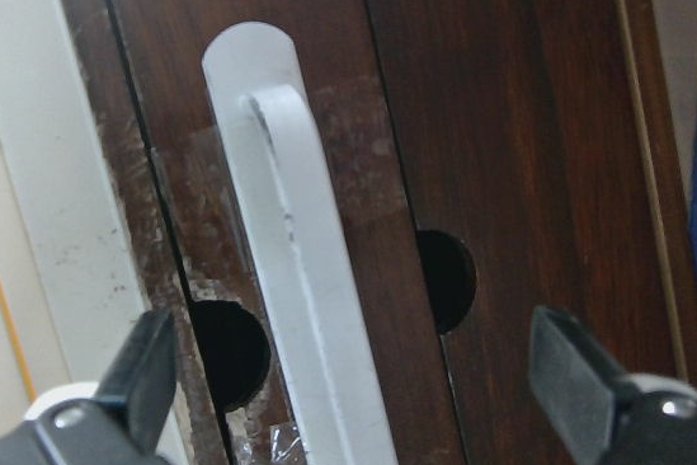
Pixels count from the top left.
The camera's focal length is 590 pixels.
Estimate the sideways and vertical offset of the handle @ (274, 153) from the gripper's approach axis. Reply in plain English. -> The in-plane displacement from the gripper axis to the handle @ (274, 153) amounts to 2.1 cm to the left and 4.1 cm up.
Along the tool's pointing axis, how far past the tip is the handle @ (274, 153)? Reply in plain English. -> In the gripper's forward direction, the gap from the tips to the handle @ (274, 153) measures 0.7 cm.
